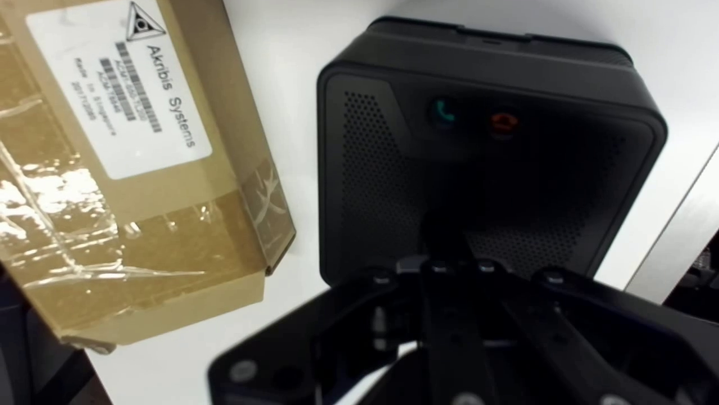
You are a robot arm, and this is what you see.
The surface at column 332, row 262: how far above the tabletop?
74 mm

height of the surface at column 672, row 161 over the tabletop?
0 mm

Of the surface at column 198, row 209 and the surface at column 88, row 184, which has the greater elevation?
the surface at column 88, row 184

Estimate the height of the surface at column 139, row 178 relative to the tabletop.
74 mm

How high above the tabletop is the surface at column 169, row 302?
83 mm

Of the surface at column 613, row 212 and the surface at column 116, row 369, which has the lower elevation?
the surface at column 116, row 369

